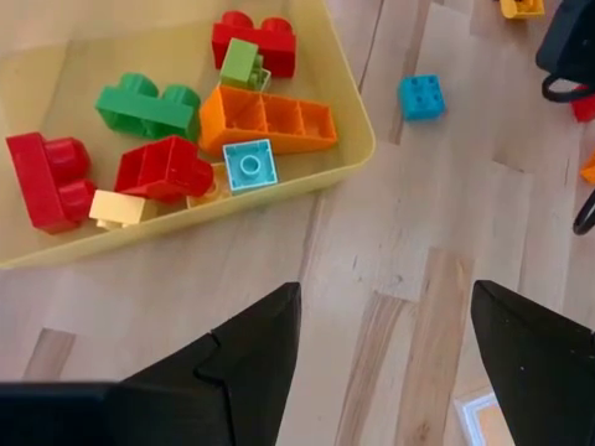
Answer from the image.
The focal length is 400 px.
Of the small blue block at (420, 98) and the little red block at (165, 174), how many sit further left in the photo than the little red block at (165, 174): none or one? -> none
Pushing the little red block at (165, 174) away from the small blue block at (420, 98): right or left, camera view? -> left
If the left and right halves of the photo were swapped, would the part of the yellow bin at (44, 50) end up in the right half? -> yes
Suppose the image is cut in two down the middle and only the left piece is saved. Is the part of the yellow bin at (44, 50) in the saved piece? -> yes
